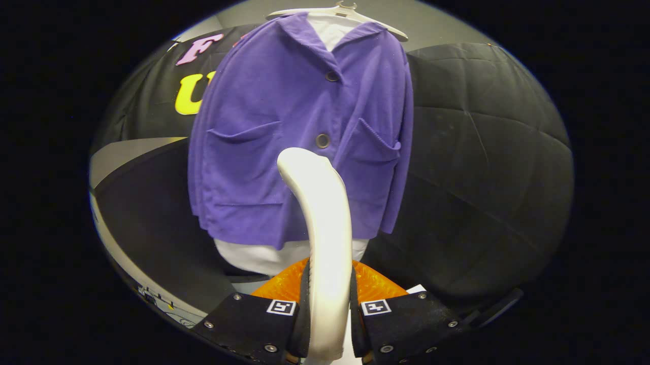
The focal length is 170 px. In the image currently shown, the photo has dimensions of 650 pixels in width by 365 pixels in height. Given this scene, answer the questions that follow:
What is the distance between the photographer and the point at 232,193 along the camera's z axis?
0.24 m

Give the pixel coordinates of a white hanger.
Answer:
[345,11]

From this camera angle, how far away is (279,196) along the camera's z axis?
0.26m

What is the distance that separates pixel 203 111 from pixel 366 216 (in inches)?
14.89

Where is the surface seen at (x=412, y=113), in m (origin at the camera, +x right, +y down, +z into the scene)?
(0.160, -0.167, 0.262)

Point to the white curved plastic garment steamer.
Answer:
[325,243]

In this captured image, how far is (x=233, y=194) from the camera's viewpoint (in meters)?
0.24

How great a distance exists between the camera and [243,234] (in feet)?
0.87

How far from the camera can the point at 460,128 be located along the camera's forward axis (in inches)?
17.02

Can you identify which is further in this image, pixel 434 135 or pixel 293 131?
pixel 434 135

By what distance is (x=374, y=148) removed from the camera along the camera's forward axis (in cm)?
24.2

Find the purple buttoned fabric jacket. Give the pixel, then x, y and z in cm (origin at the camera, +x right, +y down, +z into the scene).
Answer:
[284, 137], at (-6.8, -9.1, 23.5)

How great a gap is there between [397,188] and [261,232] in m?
0.27

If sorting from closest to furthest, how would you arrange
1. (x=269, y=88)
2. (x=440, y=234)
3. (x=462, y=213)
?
(x=269, y=88)
(x=462, y=213)
(x=440, y=234)

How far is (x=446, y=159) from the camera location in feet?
1.68

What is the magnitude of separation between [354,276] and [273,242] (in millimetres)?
211

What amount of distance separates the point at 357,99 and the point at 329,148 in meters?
0.10

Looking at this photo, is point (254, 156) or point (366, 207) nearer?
point (254, 156)

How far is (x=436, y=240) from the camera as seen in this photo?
53.1 centimetres

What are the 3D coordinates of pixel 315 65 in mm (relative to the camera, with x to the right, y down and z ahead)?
(-23, -222, 189)
